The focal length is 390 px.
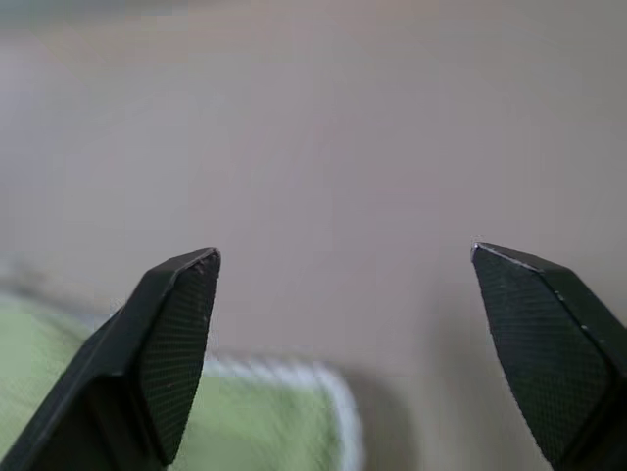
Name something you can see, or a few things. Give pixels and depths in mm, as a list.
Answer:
- towel [265, 421]: 132 mm

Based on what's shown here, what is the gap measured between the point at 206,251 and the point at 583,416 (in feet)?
0.262

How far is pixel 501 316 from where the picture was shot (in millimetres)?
87

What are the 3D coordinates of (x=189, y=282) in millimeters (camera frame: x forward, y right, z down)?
(78, -24, 10)

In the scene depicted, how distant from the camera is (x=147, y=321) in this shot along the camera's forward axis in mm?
62

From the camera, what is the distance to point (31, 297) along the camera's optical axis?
202 millimetres

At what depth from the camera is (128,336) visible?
6.0 centimetres

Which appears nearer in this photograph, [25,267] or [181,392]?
[181,392]

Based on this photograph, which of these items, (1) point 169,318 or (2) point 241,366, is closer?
(1) point 169,318

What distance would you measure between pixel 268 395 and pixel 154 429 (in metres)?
0.079

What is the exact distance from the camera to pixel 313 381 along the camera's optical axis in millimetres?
137

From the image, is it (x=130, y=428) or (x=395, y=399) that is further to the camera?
(x=395, y=399)

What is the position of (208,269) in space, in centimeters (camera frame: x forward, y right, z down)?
(9.1, -2.4, 0.8)

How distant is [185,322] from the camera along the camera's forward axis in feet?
0.248

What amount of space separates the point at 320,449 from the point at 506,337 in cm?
7.2

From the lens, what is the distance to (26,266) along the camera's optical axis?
22.4 centimetres

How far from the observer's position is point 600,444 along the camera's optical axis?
0.197ft
